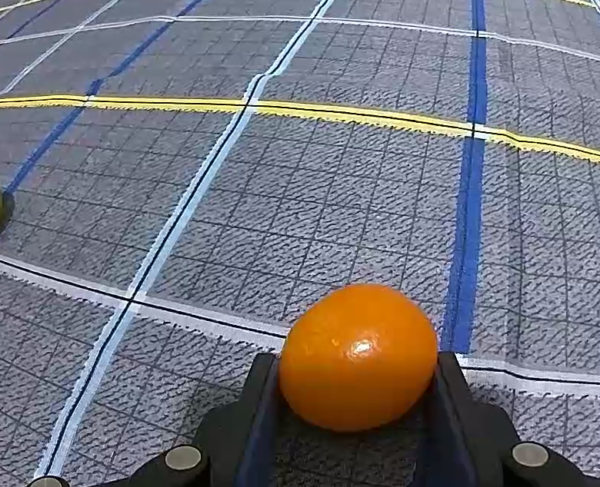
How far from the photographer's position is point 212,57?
258 millimetres

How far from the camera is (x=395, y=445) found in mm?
113

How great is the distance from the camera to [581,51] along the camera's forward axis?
0.236 metres

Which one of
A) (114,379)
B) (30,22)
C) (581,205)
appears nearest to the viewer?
(114,379)

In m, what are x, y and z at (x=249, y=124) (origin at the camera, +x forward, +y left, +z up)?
(0.208, 0.023, 0.054)

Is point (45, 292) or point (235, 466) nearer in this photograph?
point (235, 466)

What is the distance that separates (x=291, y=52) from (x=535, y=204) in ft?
0.523

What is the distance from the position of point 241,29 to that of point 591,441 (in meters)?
0.286

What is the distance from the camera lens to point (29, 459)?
11.8 cm

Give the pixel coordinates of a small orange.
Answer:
(358, 357)

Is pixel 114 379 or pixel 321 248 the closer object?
pixel 114 379

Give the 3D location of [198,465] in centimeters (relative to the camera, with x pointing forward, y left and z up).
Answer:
(7.5, 1.9, -3.9)

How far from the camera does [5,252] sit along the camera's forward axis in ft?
0.575

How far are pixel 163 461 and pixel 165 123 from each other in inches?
6.92

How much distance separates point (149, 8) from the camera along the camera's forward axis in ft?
1.095

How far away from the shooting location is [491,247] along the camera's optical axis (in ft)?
0.489

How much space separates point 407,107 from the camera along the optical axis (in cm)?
20.4
